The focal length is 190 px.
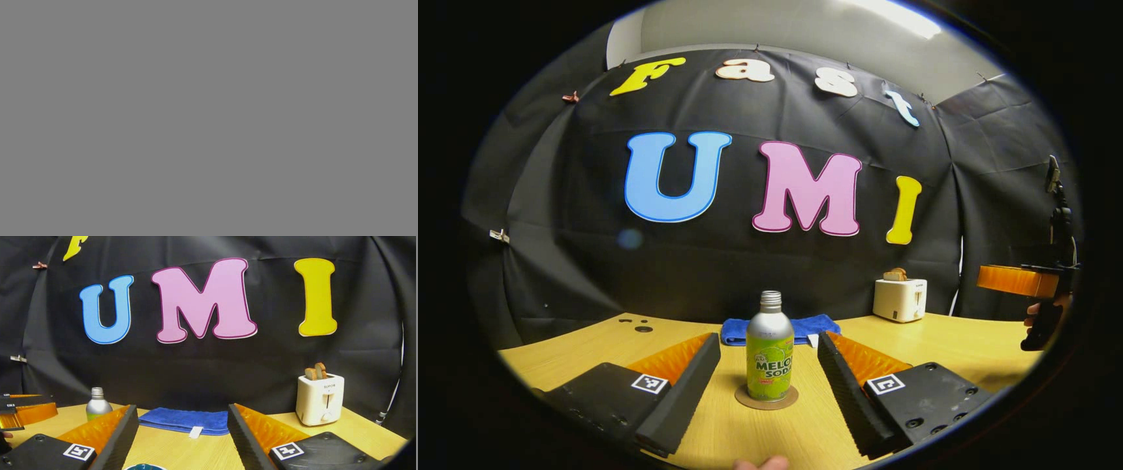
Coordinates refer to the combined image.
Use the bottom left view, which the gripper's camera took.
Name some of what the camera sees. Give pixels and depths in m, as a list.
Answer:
- white toaster (321,392): 0.423 m

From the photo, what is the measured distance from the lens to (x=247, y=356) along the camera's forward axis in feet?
2.091

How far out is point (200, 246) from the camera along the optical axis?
654mm

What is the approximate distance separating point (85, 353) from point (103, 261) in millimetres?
590

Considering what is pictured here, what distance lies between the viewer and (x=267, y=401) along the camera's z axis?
650 mm

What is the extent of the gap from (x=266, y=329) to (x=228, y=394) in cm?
30.5

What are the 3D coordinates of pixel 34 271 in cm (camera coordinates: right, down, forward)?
(-136.7, -68.3, 79.5)

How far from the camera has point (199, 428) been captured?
21.44 inches

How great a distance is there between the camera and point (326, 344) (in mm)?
551

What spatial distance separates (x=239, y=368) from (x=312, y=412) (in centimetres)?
31.6

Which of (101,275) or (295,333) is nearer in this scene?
(295,333)

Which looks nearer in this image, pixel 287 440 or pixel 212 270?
pixel 287 440

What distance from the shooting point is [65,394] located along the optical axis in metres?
0.846

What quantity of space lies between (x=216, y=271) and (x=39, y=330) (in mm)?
1251

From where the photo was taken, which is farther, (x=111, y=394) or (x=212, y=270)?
(x=111, y=394)

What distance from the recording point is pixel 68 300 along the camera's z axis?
2.675ft

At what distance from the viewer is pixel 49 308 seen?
2.855 ft

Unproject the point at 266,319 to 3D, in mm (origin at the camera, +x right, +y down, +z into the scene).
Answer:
(205, -125, 603)
